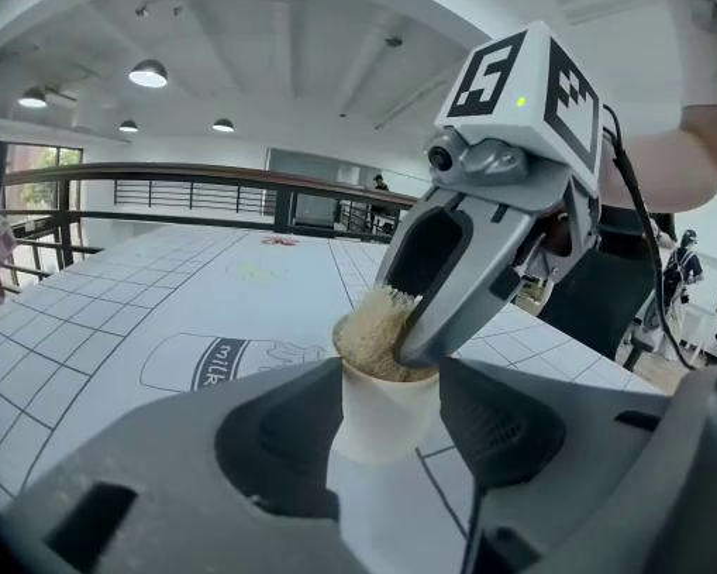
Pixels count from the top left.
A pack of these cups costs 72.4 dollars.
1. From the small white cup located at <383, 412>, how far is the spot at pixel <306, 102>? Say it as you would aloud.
two hundred sixty-three inches
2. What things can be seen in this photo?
There are two grippers, a pale cup with bristly tan material, a white table with drawings, a railing, ceiling lamps and some people in view.
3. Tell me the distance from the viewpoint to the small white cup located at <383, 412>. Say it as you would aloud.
four inches
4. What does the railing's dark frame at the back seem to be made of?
The railing's dark frame seems to be made of metal.
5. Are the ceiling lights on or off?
The ceiling lights are on.
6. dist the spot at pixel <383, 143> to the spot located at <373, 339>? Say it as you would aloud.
two hundred seventy-five inches
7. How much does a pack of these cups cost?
72.4 dollars
